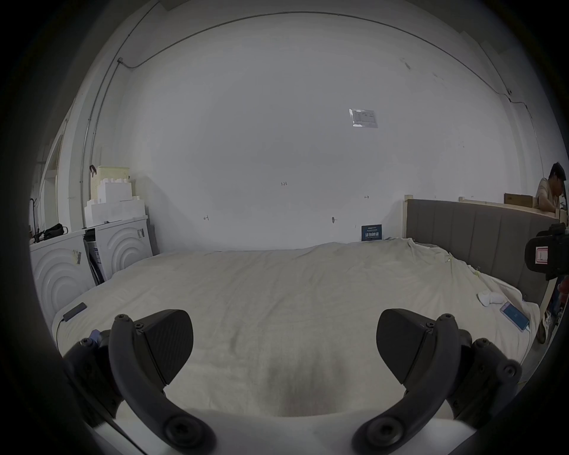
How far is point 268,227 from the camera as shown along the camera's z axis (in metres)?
1.224

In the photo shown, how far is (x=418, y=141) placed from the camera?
102.1cm

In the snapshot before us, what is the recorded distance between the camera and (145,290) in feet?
1.856

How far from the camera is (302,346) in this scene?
340mm

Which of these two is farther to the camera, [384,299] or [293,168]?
[293,168]

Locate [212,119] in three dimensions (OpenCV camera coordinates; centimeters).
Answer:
(-58.9, -88.3, 110.2)

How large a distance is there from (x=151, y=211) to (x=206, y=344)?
1.488 meters

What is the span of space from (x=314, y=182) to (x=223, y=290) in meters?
0.910

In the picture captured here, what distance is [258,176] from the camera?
1170 mm

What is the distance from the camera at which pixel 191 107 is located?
1.081m

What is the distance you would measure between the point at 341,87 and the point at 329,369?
164.8cm

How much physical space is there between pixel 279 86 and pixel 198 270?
1435mm

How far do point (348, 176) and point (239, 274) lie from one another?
0.973m

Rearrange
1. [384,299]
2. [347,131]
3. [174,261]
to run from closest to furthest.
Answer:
[384,299]
[174,261]
[347,131]

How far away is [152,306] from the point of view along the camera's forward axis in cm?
46.5

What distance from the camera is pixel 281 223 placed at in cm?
121.4

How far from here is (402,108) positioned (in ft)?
3.193

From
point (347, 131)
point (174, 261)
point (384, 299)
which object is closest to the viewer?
point (384, 299)

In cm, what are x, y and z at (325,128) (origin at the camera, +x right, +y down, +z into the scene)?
(30.1, -73.7, 107.7)

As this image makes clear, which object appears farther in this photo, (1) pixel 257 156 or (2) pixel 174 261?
(1) pixel 257 156

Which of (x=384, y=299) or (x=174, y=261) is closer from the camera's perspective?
(x=384, y=299)

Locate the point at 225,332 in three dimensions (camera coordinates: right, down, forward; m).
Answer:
(-0.165, 0.290, 0.389)

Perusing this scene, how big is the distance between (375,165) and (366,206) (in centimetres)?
32.8
